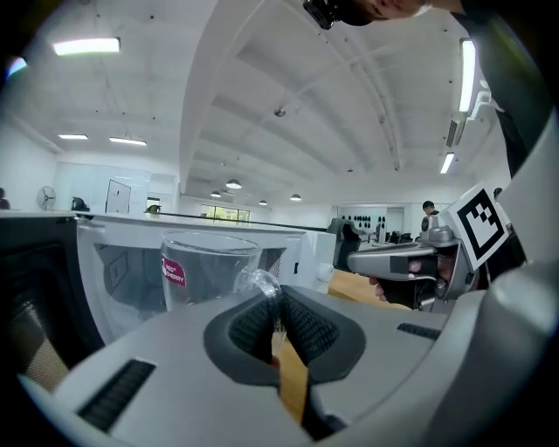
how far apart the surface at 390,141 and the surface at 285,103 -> They're about 329 centimeters apart.
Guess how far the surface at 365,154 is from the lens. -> Approximately 418 centimeters.
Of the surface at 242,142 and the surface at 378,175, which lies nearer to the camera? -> Looks like the surface at 242,142.
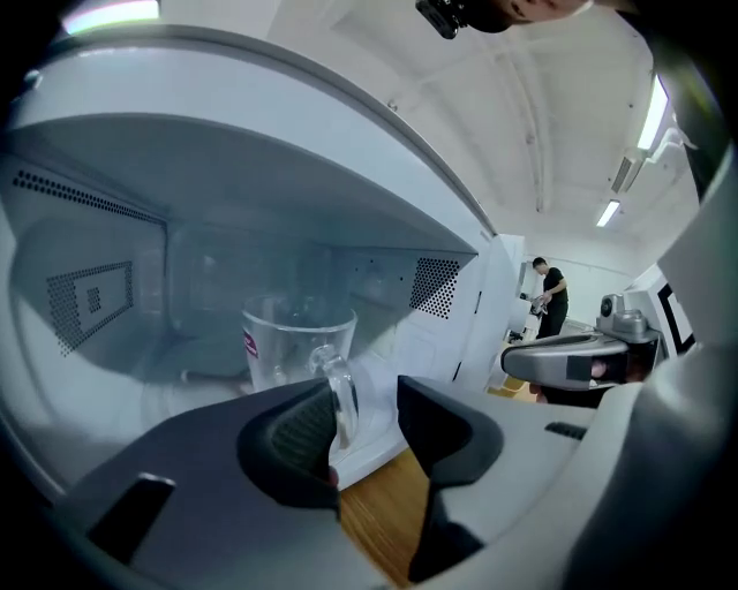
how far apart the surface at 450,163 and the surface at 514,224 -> They're about 388 centimeters apart.
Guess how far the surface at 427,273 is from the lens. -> Approximately 19 centimeters.
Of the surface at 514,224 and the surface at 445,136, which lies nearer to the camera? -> Looks like the surface at 445,136.
